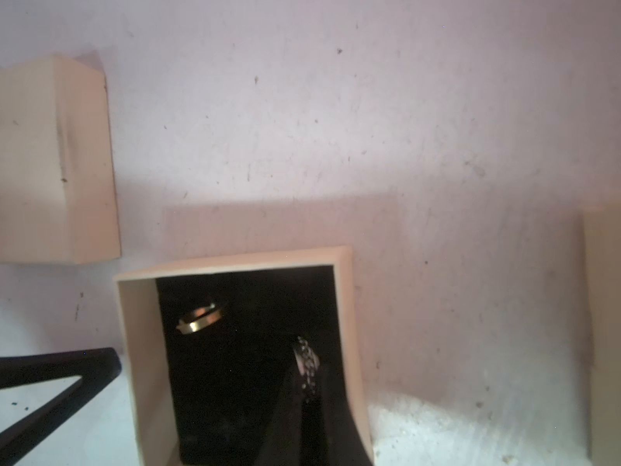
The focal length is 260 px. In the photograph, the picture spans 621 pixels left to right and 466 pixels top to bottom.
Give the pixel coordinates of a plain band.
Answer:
(199, 319)

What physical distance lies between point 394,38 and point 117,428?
0.750ft

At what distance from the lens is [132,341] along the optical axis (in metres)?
0.107

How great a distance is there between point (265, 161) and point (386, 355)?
9.2 centimetres

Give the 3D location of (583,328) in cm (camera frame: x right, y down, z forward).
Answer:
(9.3, 3.0, 8.9)

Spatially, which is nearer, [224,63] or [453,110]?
[453,110]

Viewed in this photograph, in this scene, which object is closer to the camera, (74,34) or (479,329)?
(479,329)

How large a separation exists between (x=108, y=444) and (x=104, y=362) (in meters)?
0.056

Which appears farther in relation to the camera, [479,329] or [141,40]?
[141,40]

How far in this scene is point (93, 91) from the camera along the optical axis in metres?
0.131

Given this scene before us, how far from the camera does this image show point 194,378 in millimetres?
120

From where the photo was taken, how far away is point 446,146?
0.096m

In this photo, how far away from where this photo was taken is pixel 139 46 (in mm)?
126

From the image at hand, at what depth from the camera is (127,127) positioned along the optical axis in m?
0.132

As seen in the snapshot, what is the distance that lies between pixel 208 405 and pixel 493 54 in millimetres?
173

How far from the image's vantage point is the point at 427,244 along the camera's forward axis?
100mm

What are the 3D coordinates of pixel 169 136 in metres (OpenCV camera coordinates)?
(-0.067, -0.043, 0.125)

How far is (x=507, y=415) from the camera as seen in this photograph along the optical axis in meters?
0.098

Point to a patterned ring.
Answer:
(308, 362)
